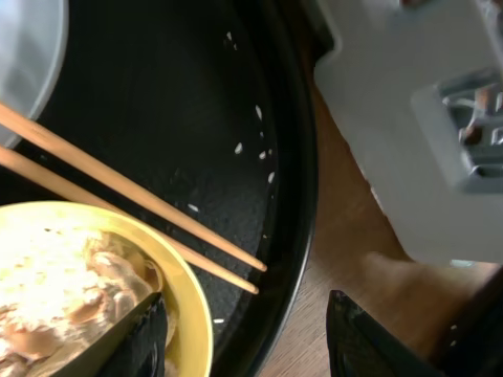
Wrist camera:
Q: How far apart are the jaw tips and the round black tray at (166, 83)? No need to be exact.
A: Distance is 0.13 m.
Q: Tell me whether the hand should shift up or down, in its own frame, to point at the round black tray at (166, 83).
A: You'd move up.
